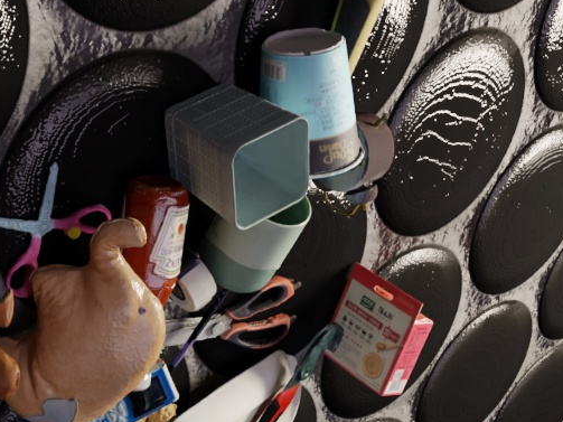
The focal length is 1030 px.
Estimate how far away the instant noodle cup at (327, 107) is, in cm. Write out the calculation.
Edges: (297, 28), (321, 178)
Real size ~ 14.6 cm
Size in the image = sqrt((321 - 297)**2 + (178 - 28)**2) = 152 px
Depth = focal length * real size / size in the image = 1030 * 14.6 / 152 = 98.9 cm
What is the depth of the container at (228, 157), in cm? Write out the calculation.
Edges: (236, 88), (236, 228)
Real size ~ 12.9 cm
Size in the image = 228 - 88 = 140 px
Depth = focal length * real size / size in the image = 1030 * 12.9 / 140 = 94.9 cm
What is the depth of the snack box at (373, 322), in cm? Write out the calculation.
Edges: (395, 285), (354, 378)
Real size ~ 12.4 cm
Size in the image = sqrt((395 - 354)**2 + (378 - 285)**2) = 102 px
Depth = focal length * real size / size in the image = 1030 * 12.4 / 102 = 125.2 cm
